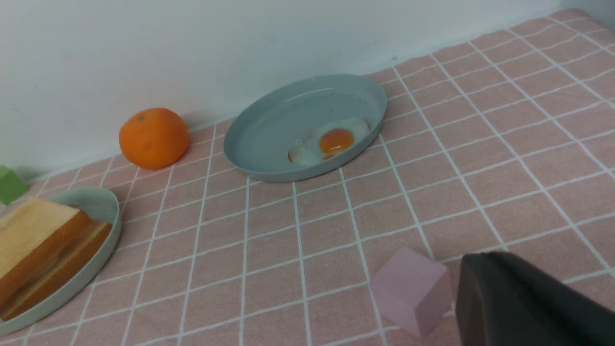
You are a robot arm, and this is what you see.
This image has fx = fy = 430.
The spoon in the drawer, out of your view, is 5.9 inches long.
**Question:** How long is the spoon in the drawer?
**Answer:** The spoon in the drawer is 5.9 inches long.

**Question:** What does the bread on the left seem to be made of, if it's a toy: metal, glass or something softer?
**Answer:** Something softer, perhaps foam.

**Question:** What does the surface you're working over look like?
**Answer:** It is a brownish-pink surface marked with a grid of pale lines.

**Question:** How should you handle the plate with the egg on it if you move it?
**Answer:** Keep it level and move slowly.

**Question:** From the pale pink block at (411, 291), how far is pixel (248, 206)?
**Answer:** 208 millimeters

